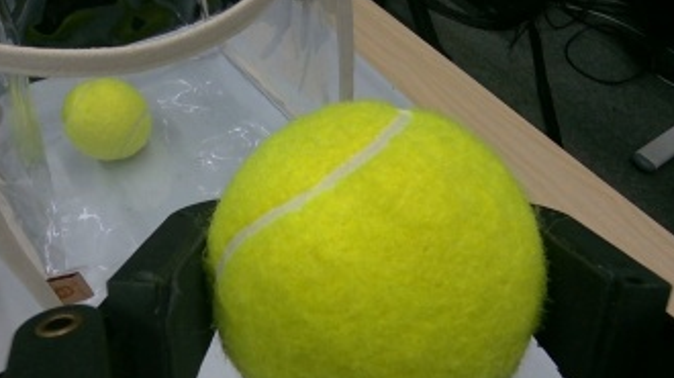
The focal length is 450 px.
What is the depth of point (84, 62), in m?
0.146
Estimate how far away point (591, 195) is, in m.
0.401
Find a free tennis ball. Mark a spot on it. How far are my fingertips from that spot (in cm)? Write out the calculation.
Where the fingertips would meet: pixel (363, 229), depth ≈ 11.2 cm
Free tennis ball: pixel (374, 260), depth ≈ 6.6 cm
Forward = object depth − fingertip depth = 6.6 − 11.2 = -4.6 cm
Right of the fingertips ≈ -0.2 cm
Down from the fingertips ≈ 0.2 cm
Total distance = √(forward² + right² + down²) = √((-4.6)² + (-0.2)² + 0.2²) = 4.6 cm
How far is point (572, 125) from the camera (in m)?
1.312
